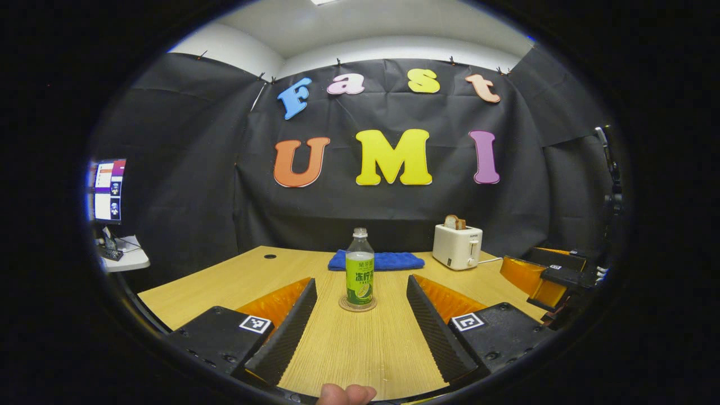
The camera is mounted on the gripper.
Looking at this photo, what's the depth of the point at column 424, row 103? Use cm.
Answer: 74.2 cm
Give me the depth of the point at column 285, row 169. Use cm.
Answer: 82.3 cm
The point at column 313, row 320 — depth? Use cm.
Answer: 27.8 cm
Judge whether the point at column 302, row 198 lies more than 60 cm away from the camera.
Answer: Yes
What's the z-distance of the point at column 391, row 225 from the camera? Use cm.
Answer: 73.4 cm
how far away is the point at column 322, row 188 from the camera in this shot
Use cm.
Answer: 78.5 cm
